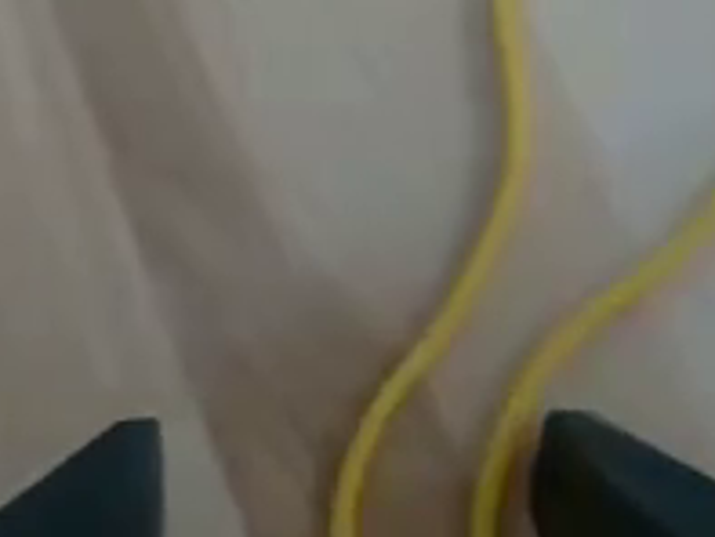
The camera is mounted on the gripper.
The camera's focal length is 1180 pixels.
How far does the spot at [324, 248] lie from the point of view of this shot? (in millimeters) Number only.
110
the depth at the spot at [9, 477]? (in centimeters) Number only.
11.0
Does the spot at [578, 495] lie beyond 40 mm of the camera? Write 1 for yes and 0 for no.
1
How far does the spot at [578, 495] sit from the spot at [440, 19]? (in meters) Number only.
0.044
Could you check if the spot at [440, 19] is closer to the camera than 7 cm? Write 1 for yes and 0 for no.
0
